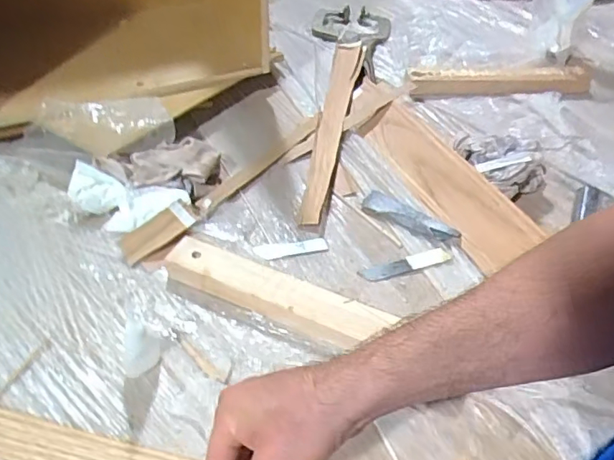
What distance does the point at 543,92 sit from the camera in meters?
0.83

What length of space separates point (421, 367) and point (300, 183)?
0.38 metres

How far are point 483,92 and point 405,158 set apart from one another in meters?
0.24

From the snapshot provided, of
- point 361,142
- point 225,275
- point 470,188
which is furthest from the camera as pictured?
point 361,142

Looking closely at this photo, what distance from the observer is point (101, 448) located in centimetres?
42.3

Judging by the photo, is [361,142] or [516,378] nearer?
[516,378]

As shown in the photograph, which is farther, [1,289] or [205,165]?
[205,165]

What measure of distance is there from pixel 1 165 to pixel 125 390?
1.270 feet

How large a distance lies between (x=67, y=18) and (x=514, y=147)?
754mm

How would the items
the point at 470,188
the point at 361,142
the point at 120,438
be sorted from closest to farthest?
the point at 120,438, the point at 470,188, the point at 361,142

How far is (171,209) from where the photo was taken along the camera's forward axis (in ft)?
1.96

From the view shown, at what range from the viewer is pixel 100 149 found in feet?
2.19

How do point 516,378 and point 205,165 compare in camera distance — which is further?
point 205,165

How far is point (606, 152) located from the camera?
73.2 centimetres

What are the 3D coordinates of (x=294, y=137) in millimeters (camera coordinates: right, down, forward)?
(-18, -131, 756)

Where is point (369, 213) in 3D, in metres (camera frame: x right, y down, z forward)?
(0.075, -0.020, 0.638)

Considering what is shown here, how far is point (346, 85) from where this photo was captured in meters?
0.85

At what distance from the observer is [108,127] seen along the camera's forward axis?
0.68m

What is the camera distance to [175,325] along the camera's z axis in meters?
0.51

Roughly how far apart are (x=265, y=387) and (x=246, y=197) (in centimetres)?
33.3

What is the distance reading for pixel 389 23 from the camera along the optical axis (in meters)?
1.04

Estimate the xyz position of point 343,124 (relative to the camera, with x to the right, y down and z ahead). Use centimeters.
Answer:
(5.1, -14.9, 75.2)

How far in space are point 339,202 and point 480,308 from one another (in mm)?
325
